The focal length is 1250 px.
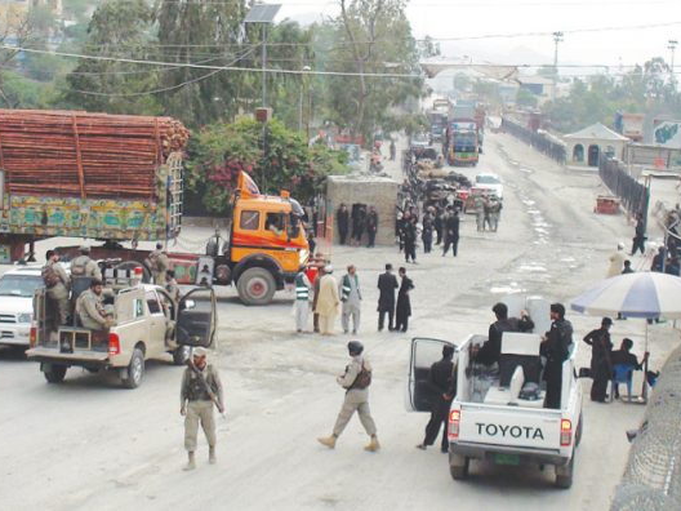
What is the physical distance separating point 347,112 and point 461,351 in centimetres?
6381

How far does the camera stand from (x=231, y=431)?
55.2 ft

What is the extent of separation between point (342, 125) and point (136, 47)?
71.7 ft

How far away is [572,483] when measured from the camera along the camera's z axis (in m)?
14.6

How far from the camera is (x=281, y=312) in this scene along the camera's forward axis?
28440 millimetres

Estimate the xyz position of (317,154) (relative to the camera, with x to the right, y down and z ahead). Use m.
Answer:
(-0.83, -3.70, 45.65)

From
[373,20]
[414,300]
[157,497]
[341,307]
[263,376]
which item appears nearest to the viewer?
[157,497]

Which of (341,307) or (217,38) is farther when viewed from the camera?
(217,38)

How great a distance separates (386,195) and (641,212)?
33.7 ft

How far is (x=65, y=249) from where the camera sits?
29.6 metres

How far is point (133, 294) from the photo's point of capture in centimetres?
1931

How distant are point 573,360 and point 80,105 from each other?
47.9 metres

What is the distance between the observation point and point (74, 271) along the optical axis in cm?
2129

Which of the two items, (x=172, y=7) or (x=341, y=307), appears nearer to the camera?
(x=341, y=307)

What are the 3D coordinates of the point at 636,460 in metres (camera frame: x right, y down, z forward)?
(2.10, 1.45, 8.87)

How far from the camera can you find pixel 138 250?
30.1 metres

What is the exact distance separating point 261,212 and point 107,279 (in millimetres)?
7452

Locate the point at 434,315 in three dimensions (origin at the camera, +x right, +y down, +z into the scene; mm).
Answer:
(2176, 1396, 29074)

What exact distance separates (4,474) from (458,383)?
210 inches

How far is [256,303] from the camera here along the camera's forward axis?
96.4 ft

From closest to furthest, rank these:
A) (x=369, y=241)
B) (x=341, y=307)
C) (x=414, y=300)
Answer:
(x=341, y=307) → (x=414, y=300) → (x=369, y=241)

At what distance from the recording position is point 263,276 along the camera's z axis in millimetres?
29122

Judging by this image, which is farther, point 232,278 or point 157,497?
point 232,278
